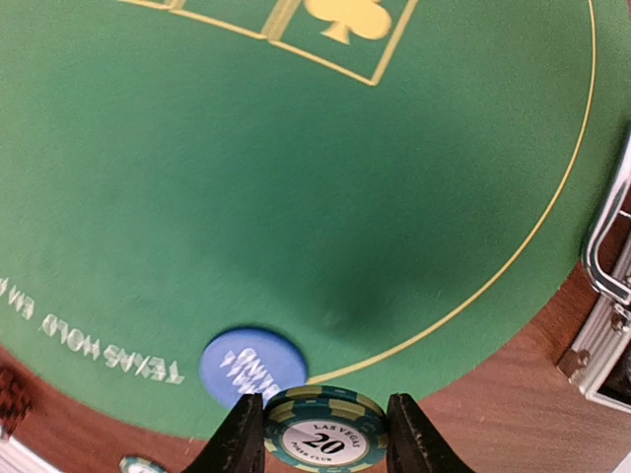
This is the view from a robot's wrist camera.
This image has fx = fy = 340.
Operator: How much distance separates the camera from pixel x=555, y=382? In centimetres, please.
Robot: 15.6 centimetres
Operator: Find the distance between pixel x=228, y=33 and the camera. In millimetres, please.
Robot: 109 millimetres
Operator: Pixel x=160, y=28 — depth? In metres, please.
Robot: 0.107 metres
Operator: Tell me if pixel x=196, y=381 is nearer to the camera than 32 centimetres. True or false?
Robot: true
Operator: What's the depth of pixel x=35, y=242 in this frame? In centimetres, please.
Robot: 12.5 centimetres
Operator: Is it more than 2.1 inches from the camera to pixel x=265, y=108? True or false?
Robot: true
